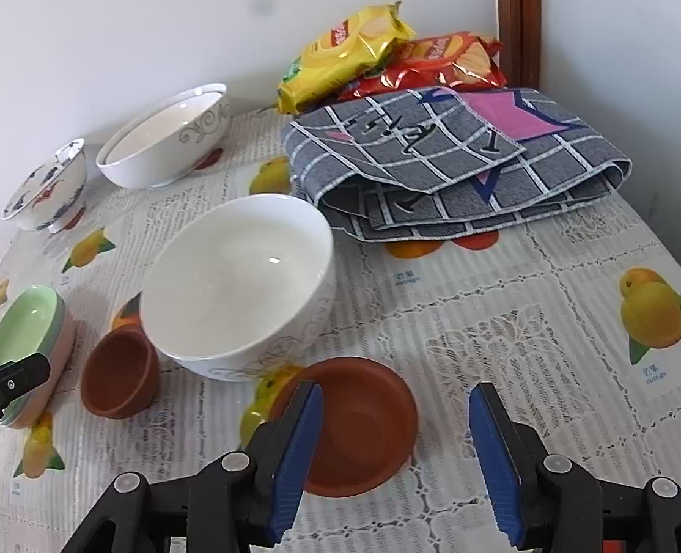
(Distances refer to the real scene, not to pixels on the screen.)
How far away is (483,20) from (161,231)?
0.561 m

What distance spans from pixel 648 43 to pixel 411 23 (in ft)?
1.147

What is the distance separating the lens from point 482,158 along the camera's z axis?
0.272 meters

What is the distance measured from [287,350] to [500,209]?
17.5cm

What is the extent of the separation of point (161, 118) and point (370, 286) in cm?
45.0

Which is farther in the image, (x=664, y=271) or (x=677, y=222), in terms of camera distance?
(x=677, y=222)

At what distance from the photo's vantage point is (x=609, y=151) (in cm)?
22.1

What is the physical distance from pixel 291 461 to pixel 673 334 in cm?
23.8

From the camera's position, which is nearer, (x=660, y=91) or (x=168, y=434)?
(x=168, y=434)

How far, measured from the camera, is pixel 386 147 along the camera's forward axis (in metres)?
0.306

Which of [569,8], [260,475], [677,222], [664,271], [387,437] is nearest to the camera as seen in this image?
[260,475]

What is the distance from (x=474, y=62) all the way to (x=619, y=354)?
0.328 meters

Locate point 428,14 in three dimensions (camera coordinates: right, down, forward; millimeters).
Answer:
(118, -408, 471)

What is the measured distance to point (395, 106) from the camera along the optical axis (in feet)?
1.068

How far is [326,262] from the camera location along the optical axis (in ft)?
0.635

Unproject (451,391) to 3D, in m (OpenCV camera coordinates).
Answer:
(0.059, 0.062, 0.190)

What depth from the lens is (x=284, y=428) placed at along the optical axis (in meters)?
0.090

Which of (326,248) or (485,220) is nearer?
(326,248)

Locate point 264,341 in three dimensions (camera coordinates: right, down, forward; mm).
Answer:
(-36, 30, 171)

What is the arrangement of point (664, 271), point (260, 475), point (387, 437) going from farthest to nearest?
point (664, 271) → point (387, 437) → point (260, 475)

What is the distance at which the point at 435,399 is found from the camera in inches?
7.47

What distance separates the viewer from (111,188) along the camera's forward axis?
49.4 cm

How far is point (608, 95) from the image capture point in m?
0.352
